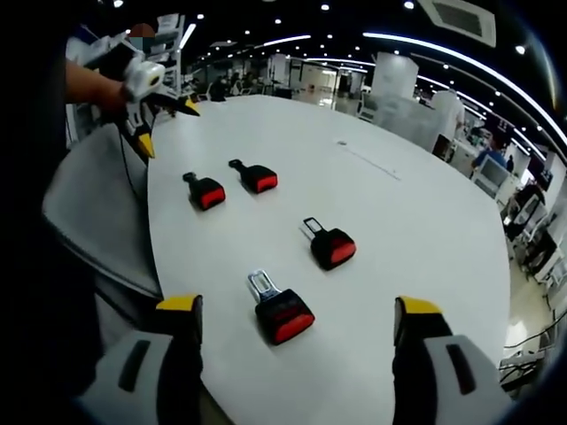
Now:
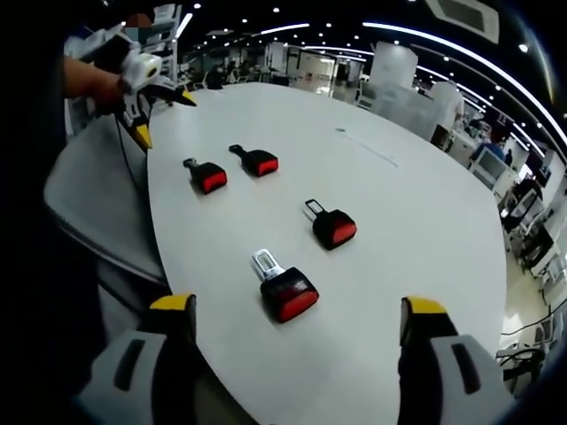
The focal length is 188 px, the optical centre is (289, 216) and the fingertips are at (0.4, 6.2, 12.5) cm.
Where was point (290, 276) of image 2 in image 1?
[285, 298]
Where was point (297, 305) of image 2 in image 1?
[292, 327]
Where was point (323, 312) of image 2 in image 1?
[320, 333]
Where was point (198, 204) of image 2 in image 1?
[196, 221]
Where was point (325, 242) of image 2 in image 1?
[323, 262]
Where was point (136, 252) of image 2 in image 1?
[133, 268]
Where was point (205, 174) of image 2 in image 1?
[203, 190]
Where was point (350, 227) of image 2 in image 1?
[349, 246]
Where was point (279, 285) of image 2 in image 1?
[275, 307]
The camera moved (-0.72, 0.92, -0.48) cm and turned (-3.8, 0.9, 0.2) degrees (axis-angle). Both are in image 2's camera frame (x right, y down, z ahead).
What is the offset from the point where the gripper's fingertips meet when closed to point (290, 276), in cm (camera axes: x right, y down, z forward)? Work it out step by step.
Same point in image 1: (285, 298)
Lens distortion: small
With the camera's turn undone = (285, 298) rotated by (3.8, -0.9, -0.2) degrees = (282, 284)
Shift in x = 282 - 290 = -8 px, too small to triangulate
Depth ~ 19.2 cm
Right of the camera ~ 0.1 cm
Down from the camera ~ 6.4 cm
Offset = (right, down, depth) - fingertips = (0.1, 6.4, 19.2) - (0.4, 6.2, 12.5) = (-0.3, 0.2, 6.7) cm
Would closing now pinch that exact spot? no
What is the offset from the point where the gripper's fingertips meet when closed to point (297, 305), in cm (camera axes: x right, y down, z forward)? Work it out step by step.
Same point in image 1: (292, 327)
Lens distortion: too large to triangulate
Depth ~ 17.5 cm
Right of the camera ~ 0.8 cm
Down from the camera ~ 9.0 cm
Offset = (right, down, depth) - fingertips = (0.8, 9.0, 17.5) - (0.4, 6.2, 12.5) = (0.4, 2.8, 5.0) cm
Would closing now pinch that exact spot? no
